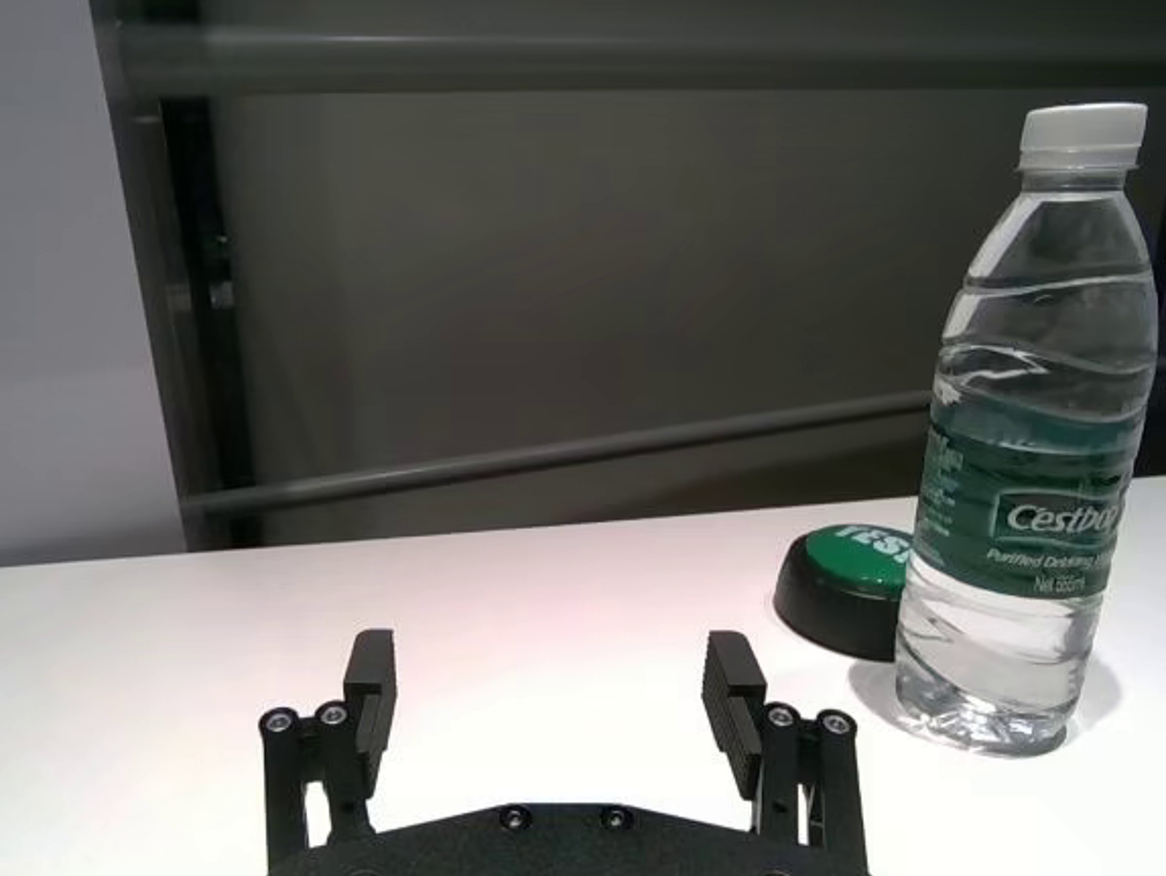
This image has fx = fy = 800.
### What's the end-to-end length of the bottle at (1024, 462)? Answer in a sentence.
Physically, the bottle at (1024, 462) is about 22.2 centimeters in length.

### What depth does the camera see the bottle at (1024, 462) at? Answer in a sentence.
The bottle at (1024, 462) has a depth from the camera of 25.6 centimeters.

